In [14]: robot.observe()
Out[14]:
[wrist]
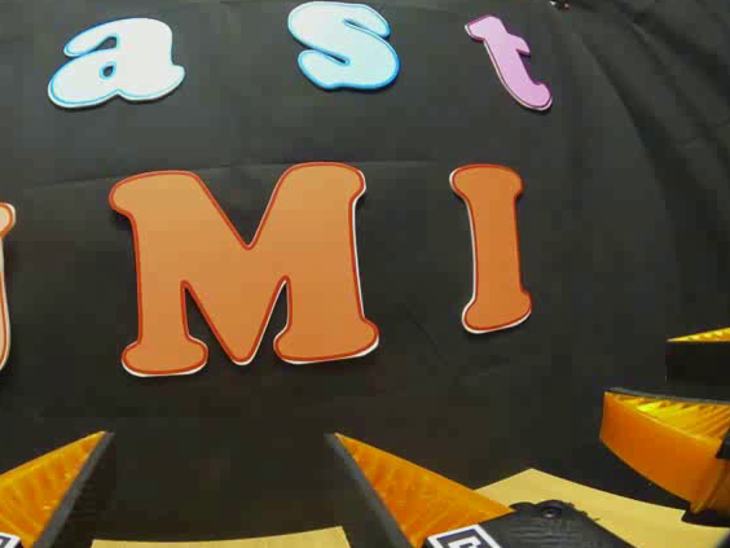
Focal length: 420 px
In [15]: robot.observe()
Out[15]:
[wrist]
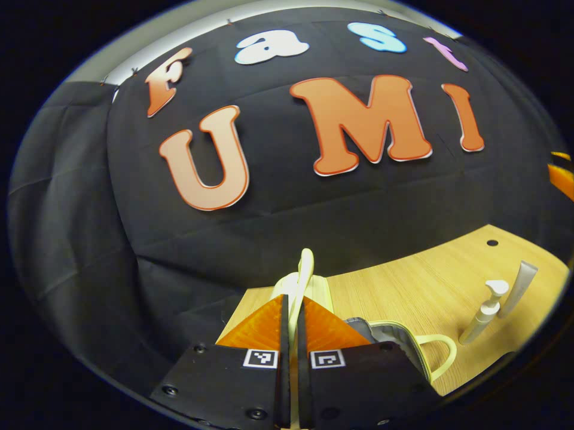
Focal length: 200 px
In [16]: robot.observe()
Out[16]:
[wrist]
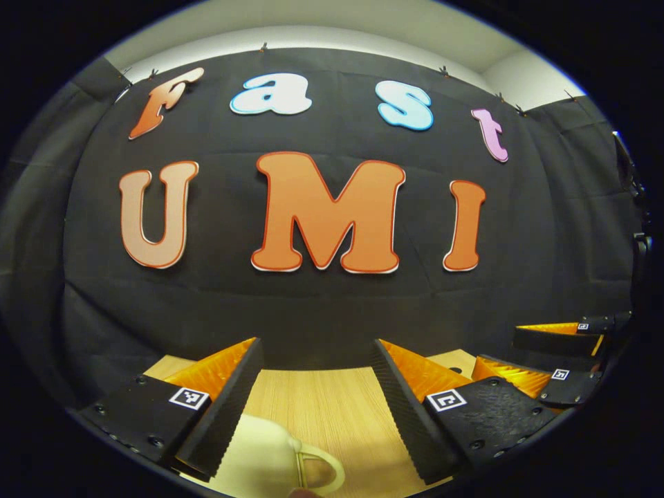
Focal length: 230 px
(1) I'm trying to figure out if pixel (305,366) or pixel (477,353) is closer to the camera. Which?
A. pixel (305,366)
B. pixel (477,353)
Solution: A. pixel (305,366)
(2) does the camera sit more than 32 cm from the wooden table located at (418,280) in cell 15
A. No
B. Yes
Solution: B. Yes
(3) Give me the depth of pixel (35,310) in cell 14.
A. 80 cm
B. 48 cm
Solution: B. 48 cm
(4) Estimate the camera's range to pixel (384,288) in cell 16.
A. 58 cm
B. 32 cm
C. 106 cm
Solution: A. 58 cm
